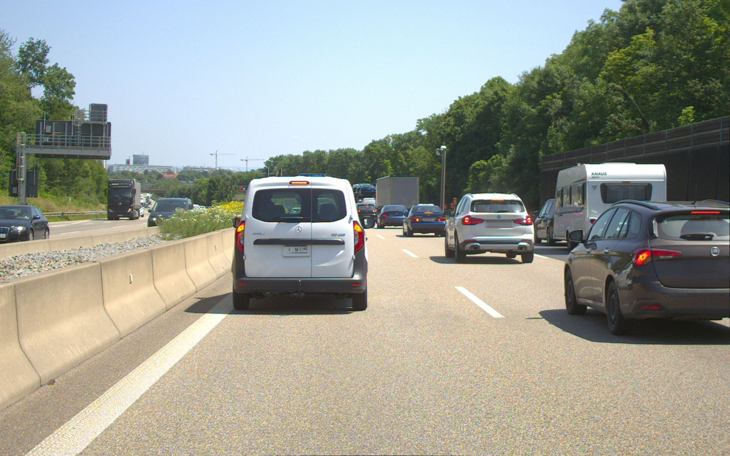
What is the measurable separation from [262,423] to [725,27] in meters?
61.3

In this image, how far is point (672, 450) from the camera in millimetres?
7838

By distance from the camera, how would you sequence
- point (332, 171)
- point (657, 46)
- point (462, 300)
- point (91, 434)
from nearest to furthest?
point (91, 434) → point (332, 171) → point (462, 300) → point (657, 46)

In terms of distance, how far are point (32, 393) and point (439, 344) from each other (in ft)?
16.0

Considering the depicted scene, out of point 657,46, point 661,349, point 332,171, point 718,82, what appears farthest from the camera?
point 657,46

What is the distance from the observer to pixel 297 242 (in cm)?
1625

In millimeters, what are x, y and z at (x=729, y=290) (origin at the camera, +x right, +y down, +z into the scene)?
(3638, 657, 12917)

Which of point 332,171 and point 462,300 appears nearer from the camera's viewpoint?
point 332,171

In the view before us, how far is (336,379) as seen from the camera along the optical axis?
10.7 metres

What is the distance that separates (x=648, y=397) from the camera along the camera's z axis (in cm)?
975

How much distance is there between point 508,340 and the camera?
1345cm

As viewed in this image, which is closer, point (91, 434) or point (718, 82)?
point (91, 434)

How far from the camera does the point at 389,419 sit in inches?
343

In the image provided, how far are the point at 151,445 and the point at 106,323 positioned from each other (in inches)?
206

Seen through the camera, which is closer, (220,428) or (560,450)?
(560,450)

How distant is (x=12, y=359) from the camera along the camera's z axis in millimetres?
9485

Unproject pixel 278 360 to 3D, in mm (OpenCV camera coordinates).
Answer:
(-765, 1228, 11784)

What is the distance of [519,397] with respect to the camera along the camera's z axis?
972 centimetres

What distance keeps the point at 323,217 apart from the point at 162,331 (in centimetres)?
306

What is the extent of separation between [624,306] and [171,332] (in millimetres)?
4899

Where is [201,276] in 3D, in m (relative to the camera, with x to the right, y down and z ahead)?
(-2.55, 0.83, 20.65)

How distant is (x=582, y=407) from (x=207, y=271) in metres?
12.8

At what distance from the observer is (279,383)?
408 inches
